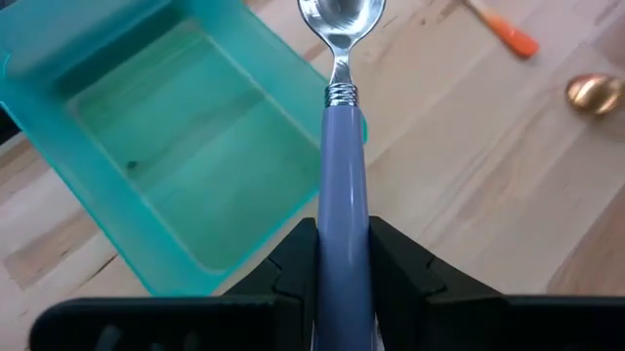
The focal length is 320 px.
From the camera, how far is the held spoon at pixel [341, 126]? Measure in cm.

10.3 cm

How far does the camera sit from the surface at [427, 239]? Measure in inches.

8.2 in

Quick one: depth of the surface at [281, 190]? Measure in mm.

214 mm

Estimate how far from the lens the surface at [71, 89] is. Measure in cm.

21.5 cm

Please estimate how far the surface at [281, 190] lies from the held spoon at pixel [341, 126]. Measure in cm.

11.8 cm

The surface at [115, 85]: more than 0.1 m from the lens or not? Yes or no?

Yes

